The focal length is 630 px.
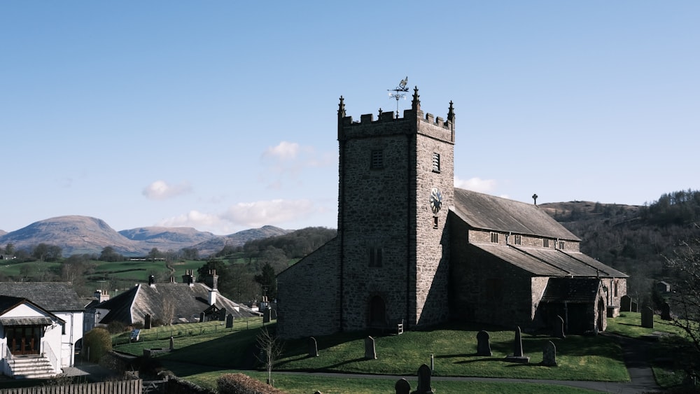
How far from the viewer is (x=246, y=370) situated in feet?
114

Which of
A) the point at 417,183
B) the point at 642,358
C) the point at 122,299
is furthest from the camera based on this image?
the point at 122,299

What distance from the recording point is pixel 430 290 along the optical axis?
39719 mm

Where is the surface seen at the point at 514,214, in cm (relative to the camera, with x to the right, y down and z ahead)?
(1465, 155, 5591)

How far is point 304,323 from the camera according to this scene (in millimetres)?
41688

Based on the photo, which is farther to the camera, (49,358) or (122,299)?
(122,299)

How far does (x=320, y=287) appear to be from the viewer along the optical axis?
1630 inches

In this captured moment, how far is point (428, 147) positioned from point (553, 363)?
51.6 feet

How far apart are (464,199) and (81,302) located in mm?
29444

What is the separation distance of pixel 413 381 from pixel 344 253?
43.1 ft

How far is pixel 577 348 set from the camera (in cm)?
3428

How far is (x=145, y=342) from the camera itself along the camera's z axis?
1943 inches

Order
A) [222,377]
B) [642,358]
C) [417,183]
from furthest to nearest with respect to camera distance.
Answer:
[417,183]
[642,358]
[222,377]

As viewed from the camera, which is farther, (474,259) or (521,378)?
(474,259)

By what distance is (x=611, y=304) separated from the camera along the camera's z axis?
5497 cm

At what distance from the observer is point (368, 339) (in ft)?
111

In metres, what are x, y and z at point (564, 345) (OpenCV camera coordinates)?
(11.90, 8.23, 34.91)

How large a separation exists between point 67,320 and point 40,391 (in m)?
21.1

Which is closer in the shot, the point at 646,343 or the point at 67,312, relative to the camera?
the point at 646,343

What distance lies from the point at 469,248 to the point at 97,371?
25.2 meters

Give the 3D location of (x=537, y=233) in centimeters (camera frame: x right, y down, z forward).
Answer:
(1622, 315, 5450)

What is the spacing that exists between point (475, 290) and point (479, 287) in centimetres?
31

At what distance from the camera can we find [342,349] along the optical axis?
35844 mm
